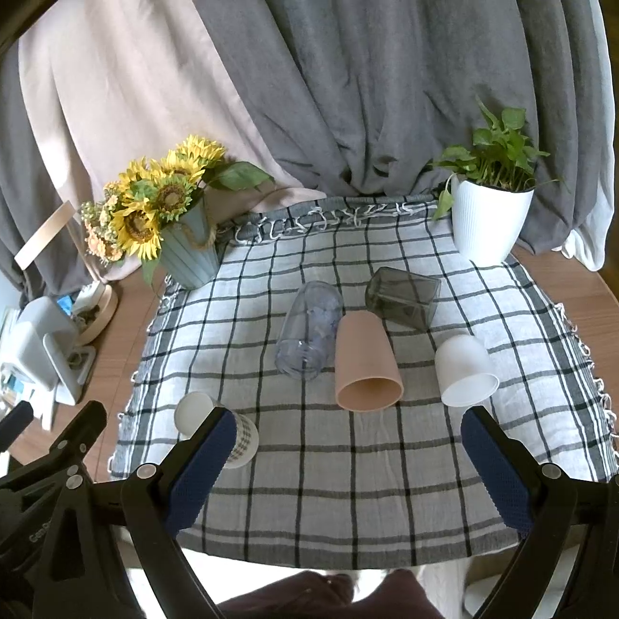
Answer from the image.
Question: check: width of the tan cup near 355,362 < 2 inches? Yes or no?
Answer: no

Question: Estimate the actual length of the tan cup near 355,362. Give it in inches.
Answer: 4.8 inches

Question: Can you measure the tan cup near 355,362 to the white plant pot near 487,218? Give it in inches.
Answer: 11.9 inches

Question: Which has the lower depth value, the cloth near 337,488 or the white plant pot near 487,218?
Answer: the cloth

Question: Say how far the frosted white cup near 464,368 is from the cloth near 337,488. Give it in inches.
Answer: 7.4 inches

